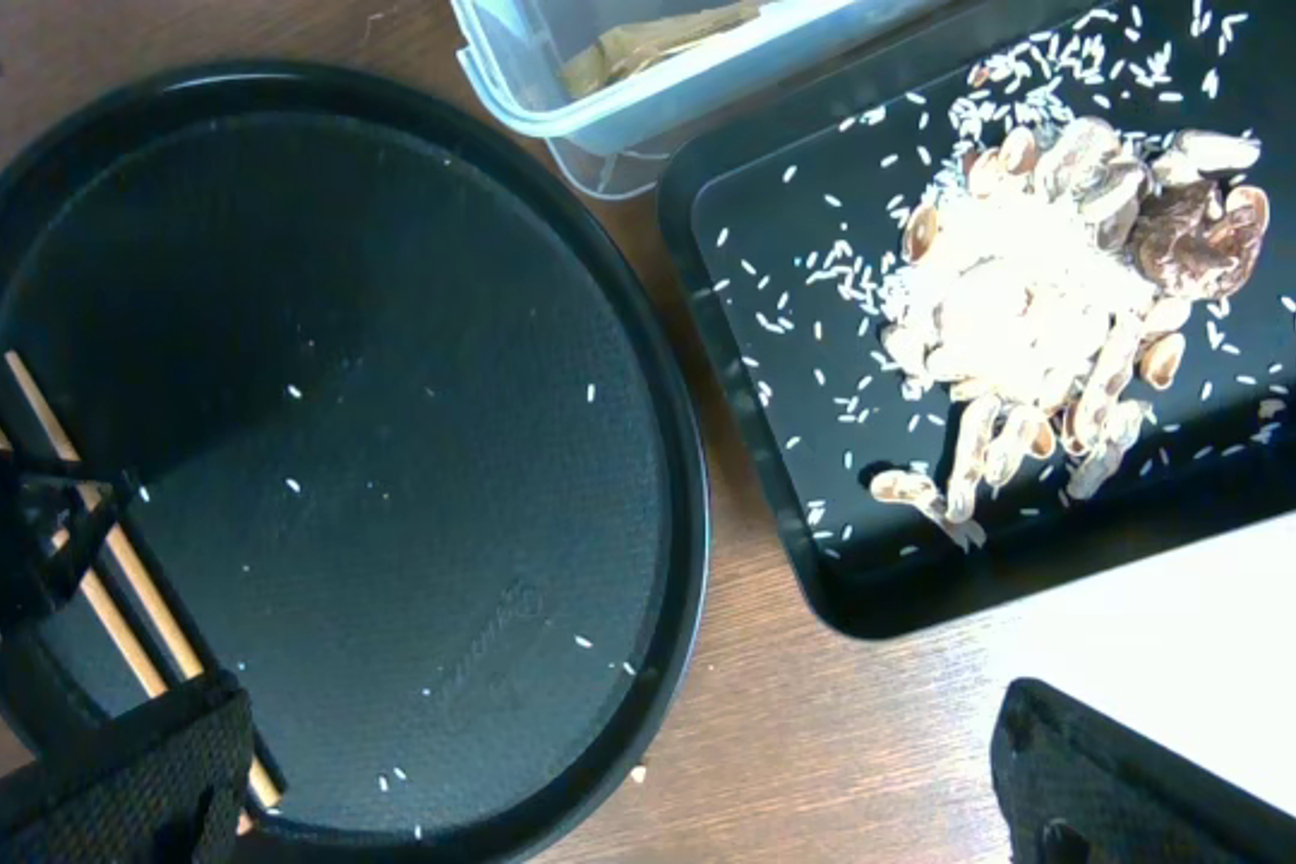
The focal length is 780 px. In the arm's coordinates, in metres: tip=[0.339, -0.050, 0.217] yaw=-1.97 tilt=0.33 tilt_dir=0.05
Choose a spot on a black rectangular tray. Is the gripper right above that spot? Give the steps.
Black rectangular tray: pixel (882, 591)
Going straight down, the gripper lands at: (700, 448)
Gap right in the image ≈ 0.071 m
Gap up in the image ≈ -0.055 m
Image right, in the arm's axes = (cos(yaw), sin(yaw)) = (cos(-1.97), sin(-1.97)) = (-0.389, -0.921)
Image up, in the arm's axes = (-sin(yaw), cos(yaw)) = (0.921, -0.389)
Move = gap right * image right + gap up * image up = 0.071 * (-0.389, -0.921) + (-0.055) * (0.921, -0.389) = (-0.078, -0.044) m
Target = tip + move = (0.339, -0.050) + (-0.078, -0.044) = (0.261, -0.094) m
Distance to move = sqrt((-0.078)^2 + (-0.044)^2) = 0.090 m
Lined up (within 0.02 m)? 0.090 >= 0.02, so no
